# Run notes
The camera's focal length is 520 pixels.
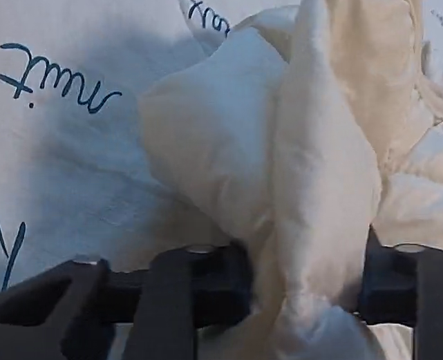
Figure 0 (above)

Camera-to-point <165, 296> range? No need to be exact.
The depth is 3 inches.

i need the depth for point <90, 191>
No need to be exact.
Approximately 6 inches.

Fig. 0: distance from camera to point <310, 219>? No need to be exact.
Maybe 4 inches.

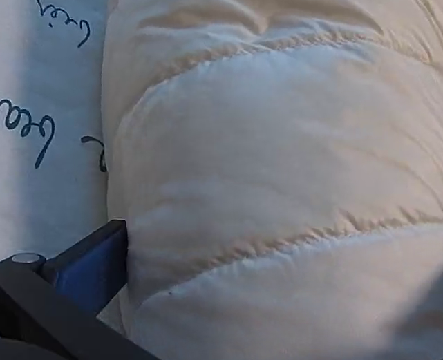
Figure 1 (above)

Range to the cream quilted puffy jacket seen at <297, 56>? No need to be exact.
Somewhere near 5 inches.

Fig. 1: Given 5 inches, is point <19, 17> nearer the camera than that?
No.

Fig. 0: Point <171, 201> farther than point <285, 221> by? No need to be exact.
3 inches, approximately.

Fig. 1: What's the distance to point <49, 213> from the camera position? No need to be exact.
6 inches, roughly.

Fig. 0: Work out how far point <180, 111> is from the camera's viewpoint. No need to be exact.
I'd estimate 5 inches.

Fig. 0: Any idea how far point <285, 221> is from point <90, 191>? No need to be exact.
roughly 3 inches

